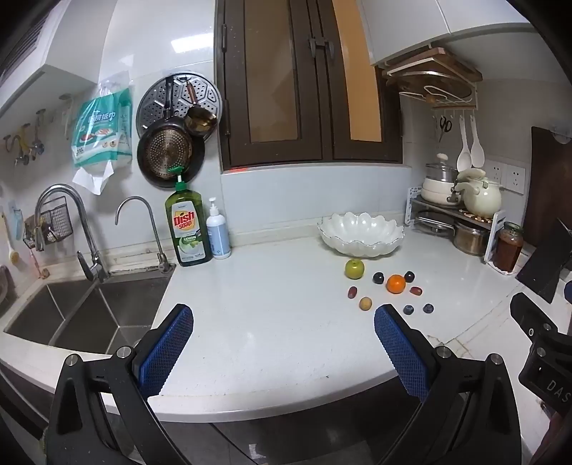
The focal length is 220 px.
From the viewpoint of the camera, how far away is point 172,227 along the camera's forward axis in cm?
57.6

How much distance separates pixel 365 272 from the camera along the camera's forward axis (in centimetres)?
54.3

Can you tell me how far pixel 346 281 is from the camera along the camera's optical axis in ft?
1.679

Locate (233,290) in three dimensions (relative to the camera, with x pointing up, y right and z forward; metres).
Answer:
(-0.114, -0.119, 0.505)

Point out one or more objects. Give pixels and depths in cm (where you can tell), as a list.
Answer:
- green apple [354, 268]: 50.2 cm
- white counter [268, 304]: 45.5 cm
- pump bottle [218, 233]: 62.9 cm
- steel sink [82, 315]
- dish soap bottle [188, 225]: 58.6 cm
- empty white scalloped bowl [361, 234]: 74.9 cm

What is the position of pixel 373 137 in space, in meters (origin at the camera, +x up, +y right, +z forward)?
(0.444, 0.379, 0.801)

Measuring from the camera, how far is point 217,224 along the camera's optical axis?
62.0 cm

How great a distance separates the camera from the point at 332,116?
722 mm

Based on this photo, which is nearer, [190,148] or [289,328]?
[289,328]

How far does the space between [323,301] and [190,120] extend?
57.6 centimetres

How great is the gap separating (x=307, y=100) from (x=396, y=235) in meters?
0.572

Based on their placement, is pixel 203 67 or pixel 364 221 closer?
pixel 203 67

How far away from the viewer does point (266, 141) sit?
28.32 inches

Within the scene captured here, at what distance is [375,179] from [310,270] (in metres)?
0.483

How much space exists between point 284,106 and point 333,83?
0.222 m

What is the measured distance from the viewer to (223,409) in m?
0.231

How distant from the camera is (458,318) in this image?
1.082 feet

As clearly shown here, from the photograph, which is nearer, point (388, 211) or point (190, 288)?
point (190, 288)
